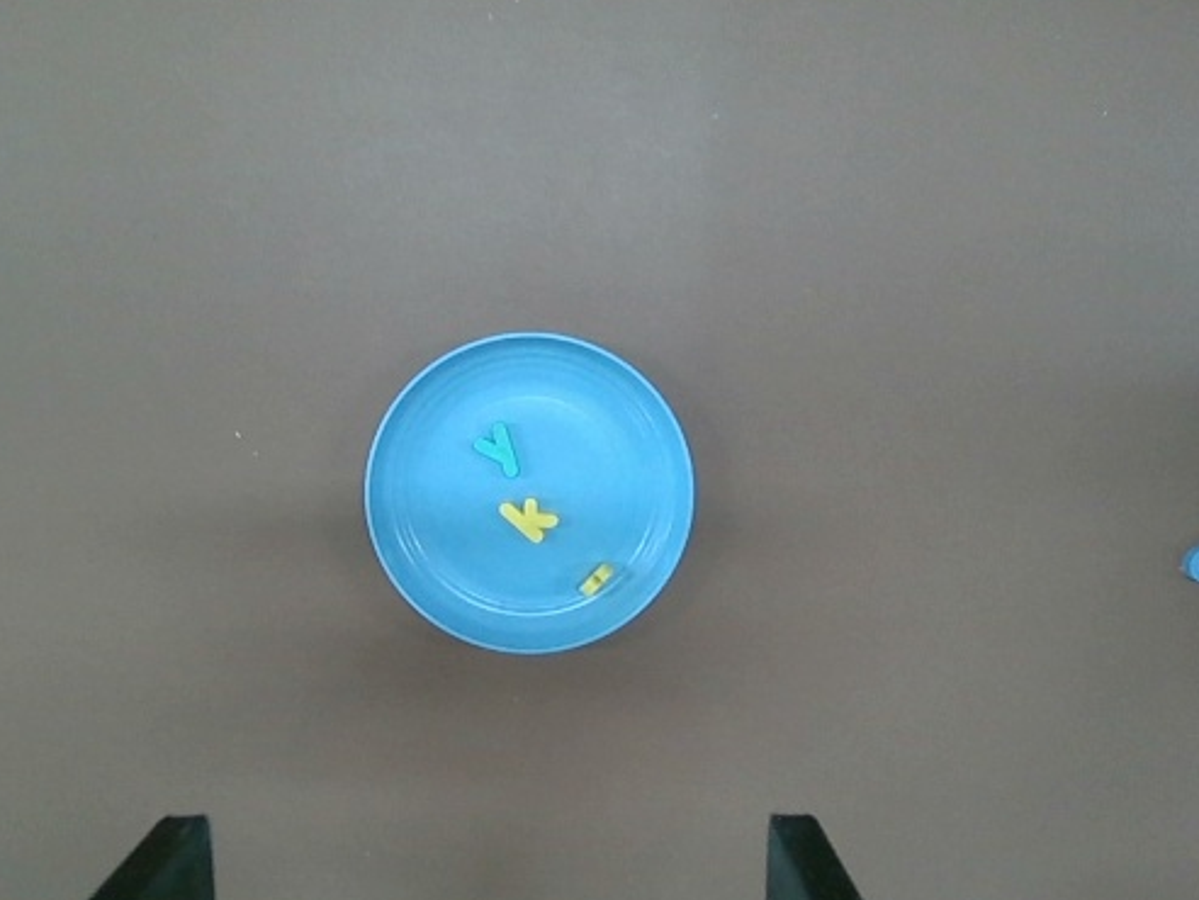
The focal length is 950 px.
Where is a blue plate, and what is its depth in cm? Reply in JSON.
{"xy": [451, 580], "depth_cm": 59.1}
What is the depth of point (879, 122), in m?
0.558
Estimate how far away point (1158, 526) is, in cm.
61.1
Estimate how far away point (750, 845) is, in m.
0.642
